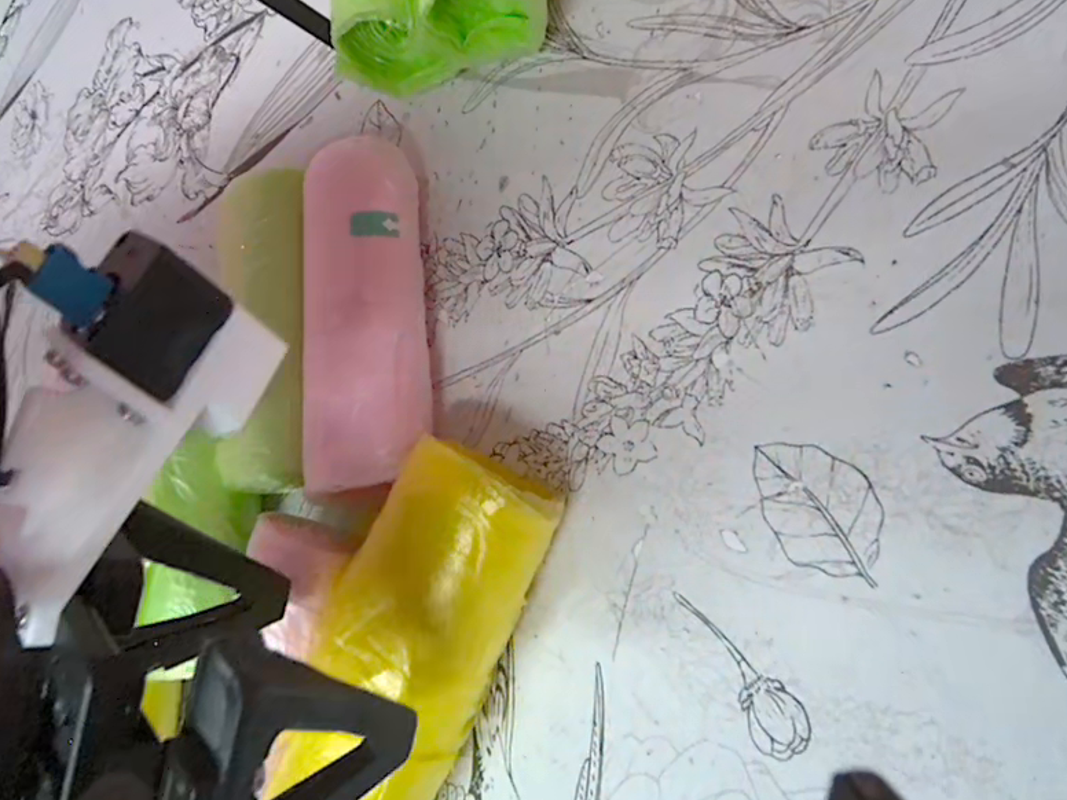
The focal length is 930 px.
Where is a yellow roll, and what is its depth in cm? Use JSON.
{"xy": [426, 598], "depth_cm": 31.2}
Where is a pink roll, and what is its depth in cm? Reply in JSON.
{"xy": [362, 191], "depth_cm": 37.9}
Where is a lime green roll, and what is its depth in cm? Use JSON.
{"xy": [389, 65], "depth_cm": 40.1}
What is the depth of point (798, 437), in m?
0.292
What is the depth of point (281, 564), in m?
0.357
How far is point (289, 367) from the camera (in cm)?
39.0
